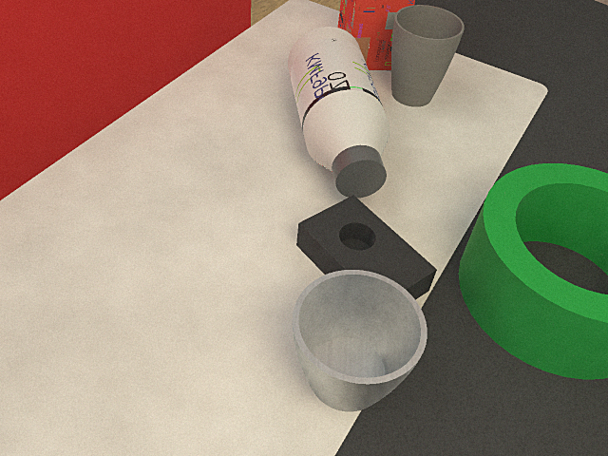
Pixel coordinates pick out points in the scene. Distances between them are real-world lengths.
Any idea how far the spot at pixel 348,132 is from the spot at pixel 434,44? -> 10 cm.
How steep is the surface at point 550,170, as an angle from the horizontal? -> 0 degrees.
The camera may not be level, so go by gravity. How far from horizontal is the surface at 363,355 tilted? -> 0 degrees.
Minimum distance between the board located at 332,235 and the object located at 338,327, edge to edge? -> 1 cm.
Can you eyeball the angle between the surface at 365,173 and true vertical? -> 0 degrees.
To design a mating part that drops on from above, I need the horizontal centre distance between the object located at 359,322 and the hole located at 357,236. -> 7 cm.
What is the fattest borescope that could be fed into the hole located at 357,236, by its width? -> 2 cm.
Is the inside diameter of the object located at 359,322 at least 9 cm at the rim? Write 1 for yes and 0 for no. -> 0
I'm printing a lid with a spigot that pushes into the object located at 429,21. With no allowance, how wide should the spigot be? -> 5 cm.
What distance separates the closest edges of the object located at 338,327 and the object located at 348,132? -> 8 cm.
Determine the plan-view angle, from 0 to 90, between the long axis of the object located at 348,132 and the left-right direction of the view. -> 82 degrees.
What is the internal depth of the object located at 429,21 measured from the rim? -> 6 cm.
